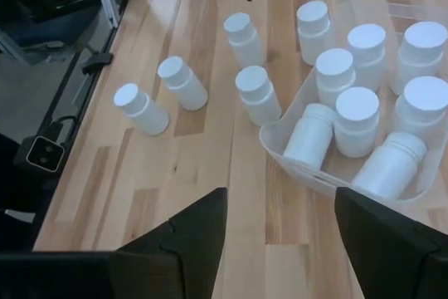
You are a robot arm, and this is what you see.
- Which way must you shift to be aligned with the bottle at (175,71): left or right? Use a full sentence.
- In this image, the bottle at (175,71) sits on the gripper's left.
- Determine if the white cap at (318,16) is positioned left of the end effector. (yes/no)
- No
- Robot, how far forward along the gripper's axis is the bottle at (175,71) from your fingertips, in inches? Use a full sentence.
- To be level with the bottle at (175,71), the gripper must still advance 9.7 in.
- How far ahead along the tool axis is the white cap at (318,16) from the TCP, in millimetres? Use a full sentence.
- Looking down the gripper's axis, the fingertips are behind the white cap at (318,16) by 242 mm.
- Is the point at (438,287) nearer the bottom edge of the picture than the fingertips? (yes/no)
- Yes.
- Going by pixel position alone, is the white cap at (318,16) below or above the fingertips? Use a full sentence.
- In the frame, the white cap at (318,16) is above the fingertips.
